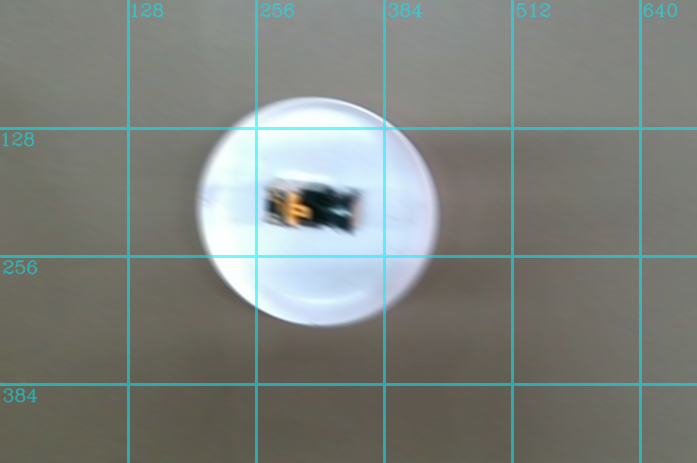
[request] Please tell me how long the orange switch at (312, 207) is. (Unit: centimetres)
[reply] 6.9 centimeters
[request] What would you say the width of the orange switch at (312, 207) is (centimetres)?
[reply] 3.3 centimeters
